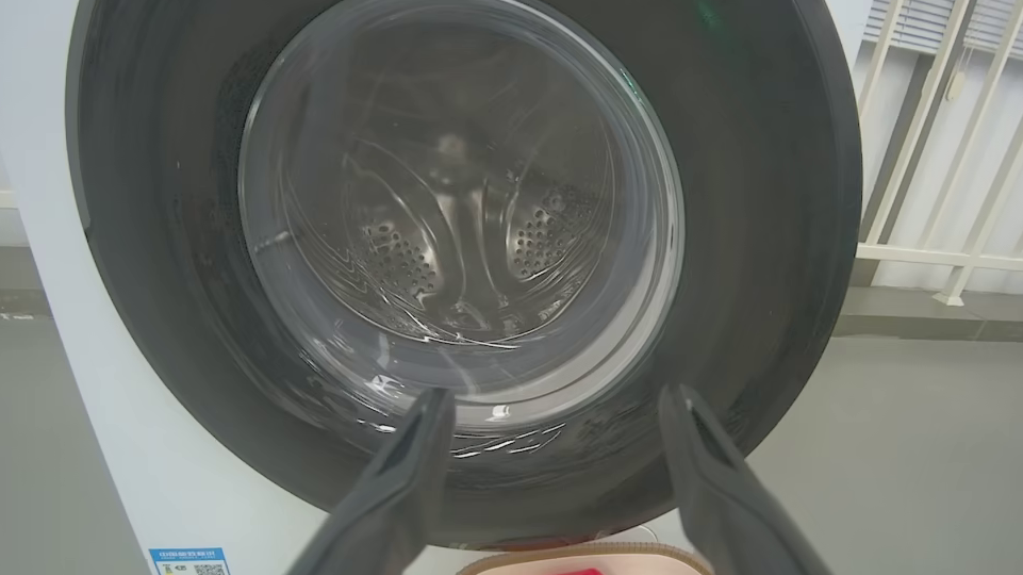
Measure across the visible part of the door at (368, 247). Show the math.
Physical size ≈ 46.8 cm
Edges: (89, 247), (855, 247)
Size in pixels = 855 - 89 = 766 px
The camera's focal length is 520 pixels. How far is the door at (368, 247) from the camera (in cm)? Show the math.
Distance = focal length × physical size / size in pixels = 520 × 46.8 / 766 = 31.8 cm
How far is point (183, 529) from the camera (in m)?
0.478
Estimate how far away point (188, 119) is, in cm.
31.3
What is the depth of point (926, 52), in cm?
117.1
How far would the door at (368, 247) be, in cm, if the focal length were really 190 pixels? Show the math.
Distance = focal length × physical size / size in pixels = 190 × 46.8 / 766 = 11.6 cm
